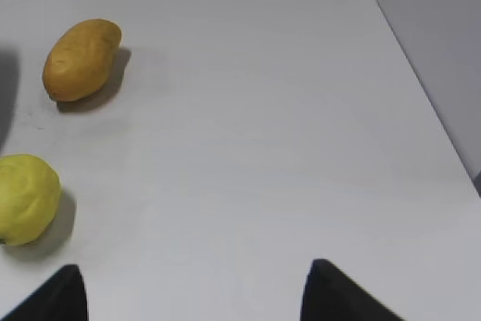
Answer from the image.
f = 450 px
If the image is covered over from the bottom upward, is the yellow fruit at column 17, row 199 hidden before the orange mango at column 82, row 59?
yes
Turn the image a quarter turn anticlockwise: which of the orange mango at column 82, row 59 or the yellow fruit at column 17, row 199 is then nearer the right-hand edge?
the yellow fruit
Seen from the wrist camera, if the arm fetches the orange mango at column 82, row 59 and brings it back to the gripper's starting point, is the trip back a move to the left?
no
